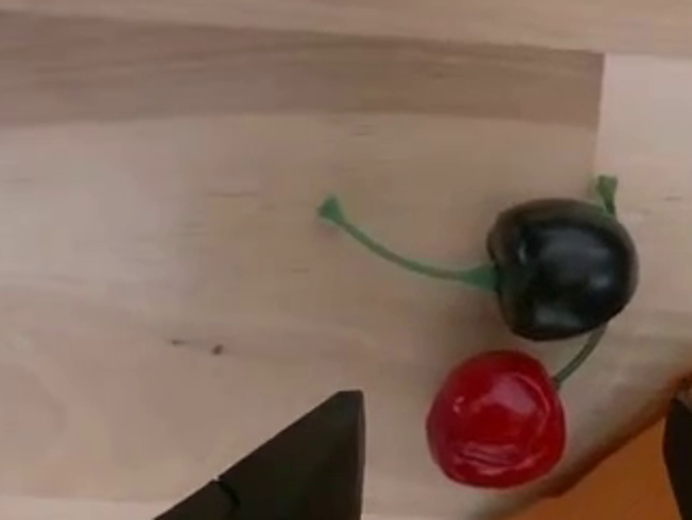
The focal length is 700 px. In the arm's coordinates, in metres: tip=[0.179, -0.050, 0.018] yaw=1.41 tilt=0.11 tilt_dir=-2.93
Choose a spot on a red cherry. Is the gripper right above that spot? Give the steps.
Red cherry: pixel (497, 417)
Spot straight below the gripper: (505, 393)
Gap right in the image ~ -0.001 m
Gap up in the image ~ -0.004 m
Image right, in the arm's axes = (cos(yaw), sin(yaw)) = (cos(1.41), sin(1.41)) = (0.160, 0.987)
Image up, in the arm's axes = (-sin(yaw), cos(yaw)) = (-0.987, 0.160)
Move = gap right * image right + gap up * image up = -0.001 * (0.160, 0.987) + (-0.004) * (-0.987, 0.160) = (0.004, -0.002) m
Target = tip + move = (0.179, -0.050) + (0.004, -0.002) = (0.183, -0.052) m
Distance to move = sqrt(0.004**2 + (-0.002)**2) = 0.004 m
Lined up (within 0.02 m)? 0.004 < 0.02, so yes
